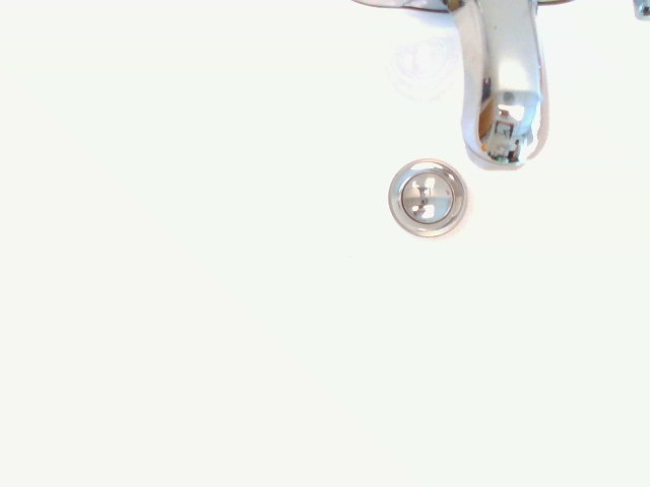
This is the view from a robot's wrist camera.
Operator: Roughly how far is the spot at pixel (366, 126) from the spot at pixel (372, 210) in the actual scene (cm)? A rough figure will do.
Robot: 6 cm
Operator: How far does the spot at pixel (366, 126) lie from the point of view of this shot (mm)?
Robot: 469 mm
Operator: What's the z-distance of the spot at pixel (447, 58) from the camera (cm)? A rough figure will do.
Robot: 47 cm
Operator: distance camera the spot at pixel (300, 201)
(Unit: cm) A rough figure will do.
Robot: 47 cm
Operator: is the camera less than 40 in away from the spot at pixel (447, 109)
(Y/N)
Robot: Y
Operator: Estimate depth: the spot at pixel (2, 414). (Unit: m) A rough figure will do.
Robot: 0.47 m
